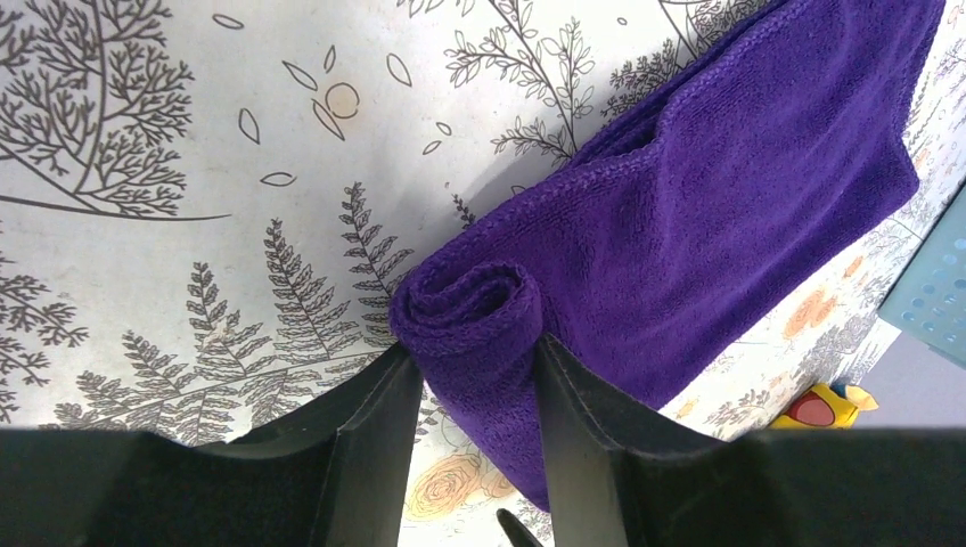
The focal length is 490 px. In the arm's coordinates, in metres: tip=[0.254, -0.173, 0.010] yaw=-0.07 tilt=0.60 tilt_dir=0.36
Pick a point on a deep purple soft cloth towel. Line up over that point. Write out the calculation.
Deep purple soft cloth towel: at (641, 255)
Where the gripper would land: (476, 342)
Gap right in the picture ≈ 0.066 m
Gap up in the picture ≈ 0.010 m
Picture right, in the arm's axes = (cos(yaw), sin(yaw)) = (cos(-0.07), sin(-0.07)) = (0.998, -0.070)
Picture up, in the arm's axes = (-sin(yaw), cos(yaw)) = (0.070, 0.998)
Move = gap right × picture right + gap up × picture up = 0.066 × (0.998, -0.070) + 0.010 × (0.070, 0.998) = (0.067, 0.005) m
Goal = tip + move = (0.254, -0.173) + (0.067, 0.005) = (0.321, -0.168) m
Length of the move = √(0.067² + 0.005²) = 0.067 m
Lined up before the move (within 0.02 m)? 0.067 ≥ 0.02, so no
